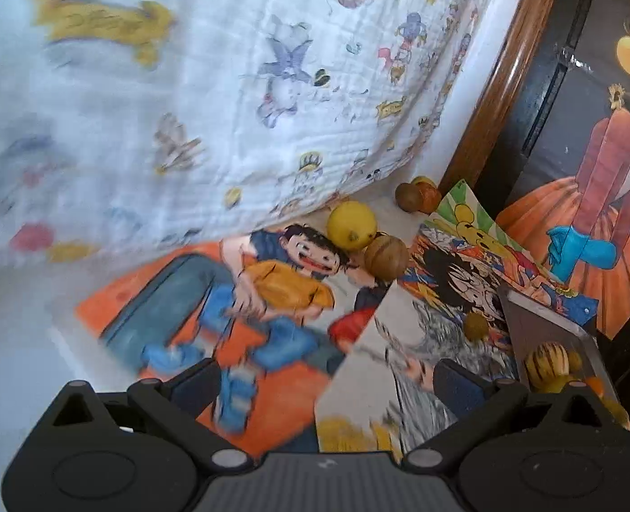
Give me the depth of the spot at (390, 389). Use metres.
about 0.204 m
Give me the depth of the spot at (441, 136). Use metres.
about 0.683 m
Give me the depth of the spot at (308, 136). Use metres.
about 0.243 m
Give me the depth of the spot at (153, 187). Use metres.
about 0.158 m
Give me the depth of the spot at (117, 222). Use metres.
about 0.154 m
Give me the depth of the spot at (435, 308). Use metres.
about 0.325 m
